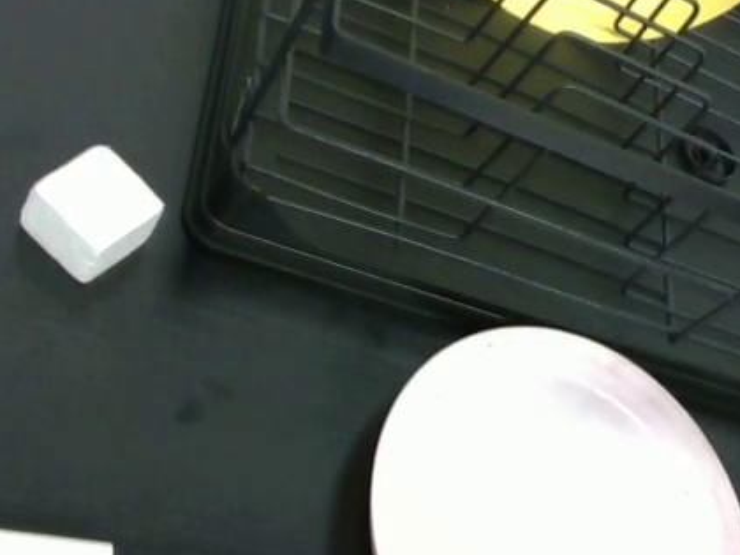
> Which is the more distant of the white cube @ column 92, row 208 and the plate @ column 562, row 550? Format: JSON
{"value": "plate"}
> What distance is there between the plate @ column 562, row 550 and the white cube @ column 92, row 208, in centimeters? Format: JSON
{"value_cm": 24.1}
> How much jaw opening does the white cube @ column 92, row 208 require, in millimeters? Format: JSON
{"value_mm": 46}
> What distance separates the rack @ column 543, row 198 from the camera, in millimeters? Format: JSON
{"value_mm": 559}
